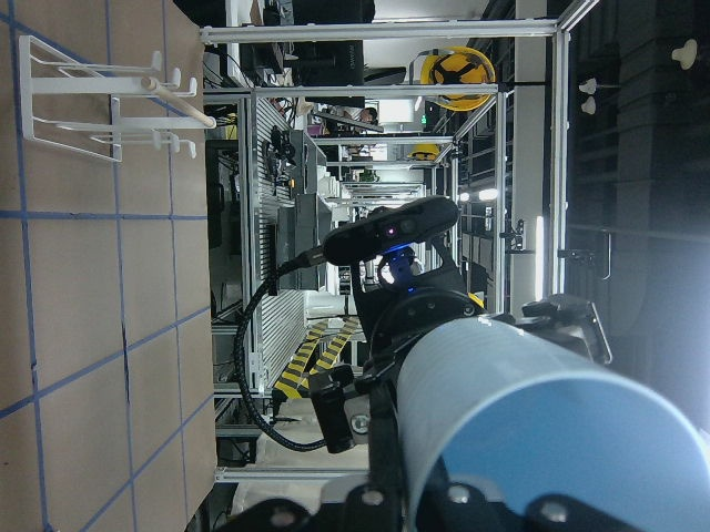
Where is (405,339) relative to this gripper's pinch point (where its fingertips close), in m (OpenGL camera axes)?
(0.013, 0.019, -0.117)

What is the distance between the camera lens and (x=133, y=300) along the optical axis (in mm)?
948

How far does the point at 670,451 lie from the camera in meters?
0.142

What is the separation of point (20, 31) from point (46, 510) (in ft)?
2.074

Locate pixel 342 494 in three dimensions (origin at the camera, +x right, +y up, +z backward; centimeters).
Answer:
(-0.4, -5.2, -11.7)

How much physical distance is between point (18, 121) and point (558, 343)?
704 millimetres

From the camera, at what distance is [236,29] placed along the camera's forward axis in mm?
1335

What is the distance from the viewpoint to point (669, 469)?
0.143 m

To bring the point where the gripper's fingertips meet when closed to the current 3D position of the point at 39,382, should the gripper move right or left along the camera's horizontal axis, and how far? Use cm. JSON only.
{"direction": "left", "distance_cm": 43.8}

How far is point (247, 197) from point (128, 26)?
1009 mm

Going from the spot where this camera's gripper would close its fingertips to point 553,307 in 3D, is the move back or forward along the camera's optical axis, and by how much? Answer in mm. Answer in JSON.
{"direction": "forward", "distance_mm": 85}

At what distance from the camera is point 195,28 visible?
1275 millimetres

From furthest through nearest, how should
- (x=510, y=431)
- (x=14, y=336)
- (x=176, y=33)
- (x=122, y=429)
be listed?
(x=176, y=33), (x=122, y=429), (x=14, y=336), (x=510, y=431)

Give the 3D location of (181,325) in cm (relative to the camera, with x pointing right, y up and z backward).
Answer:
(-40.6, -13.2, -118.2)

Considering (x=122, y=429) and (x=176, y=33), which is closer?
(x=122, y=429)

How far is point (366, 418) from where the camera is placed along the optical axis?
22.6 centimetres

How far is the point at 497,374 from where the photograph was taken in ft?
0.423

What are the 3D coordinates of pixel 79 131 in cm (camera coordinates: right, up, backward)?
(-42.1, 20.7, -77.6)

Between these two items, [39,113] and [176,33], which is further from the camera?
[176,33]

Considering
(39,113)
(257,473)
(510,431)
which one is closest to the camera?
(510,431)

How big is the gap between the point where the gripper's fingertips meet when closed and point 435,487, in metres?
0.045

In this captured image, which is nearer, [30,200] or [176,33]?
[30,200]

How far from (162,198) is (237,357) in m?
0.749

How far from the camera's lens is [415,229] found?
315 mm

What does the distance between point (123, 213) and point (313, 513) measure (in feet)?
2.976

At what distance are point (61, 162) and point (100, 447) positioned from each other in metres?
0.454

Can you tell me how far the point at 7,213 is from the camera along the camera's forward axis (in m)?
0.628
